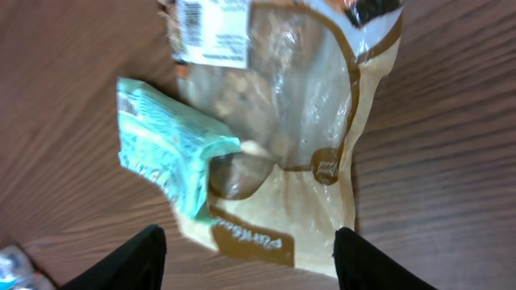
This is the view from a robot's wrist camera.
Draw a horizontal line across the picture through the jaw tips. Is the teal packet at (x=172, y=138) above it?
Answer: Yes.
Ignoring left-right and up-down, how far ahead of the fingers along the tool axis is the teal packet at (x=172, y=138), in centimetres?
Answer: 9.3 centimetres.
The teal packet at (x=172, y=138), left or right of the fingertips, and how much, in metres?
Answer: Left: 0.057 metres.
